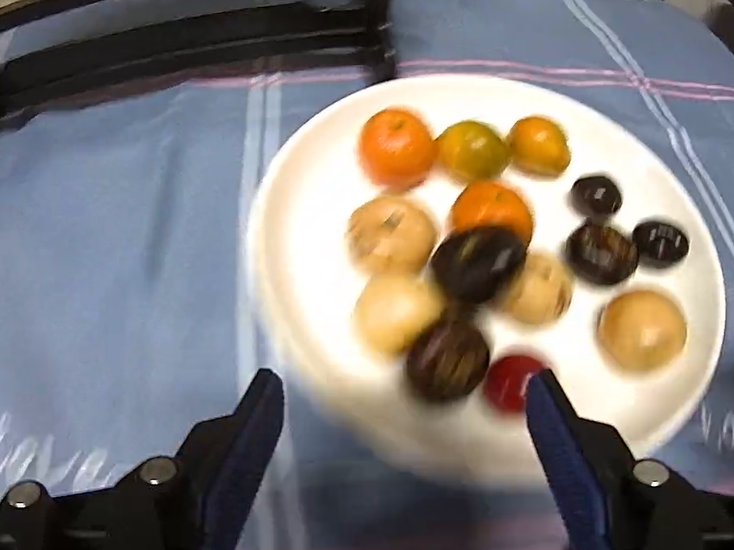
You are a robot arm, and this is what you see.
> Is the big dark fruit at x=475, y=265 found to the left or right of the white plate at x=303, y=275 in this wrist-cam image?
Right
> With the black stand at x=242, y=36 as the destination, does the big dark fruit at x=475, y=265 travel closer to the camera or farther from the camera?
Farther
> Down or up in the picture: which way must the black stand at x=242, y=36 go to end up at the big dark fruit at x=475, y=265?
Down
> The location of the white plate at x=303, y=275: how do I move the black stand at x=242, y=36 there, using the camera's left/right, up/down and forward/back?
3 inches right, 6 inches down, 3 inches back
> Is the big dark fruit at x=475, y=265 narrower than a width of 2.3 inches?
Yes
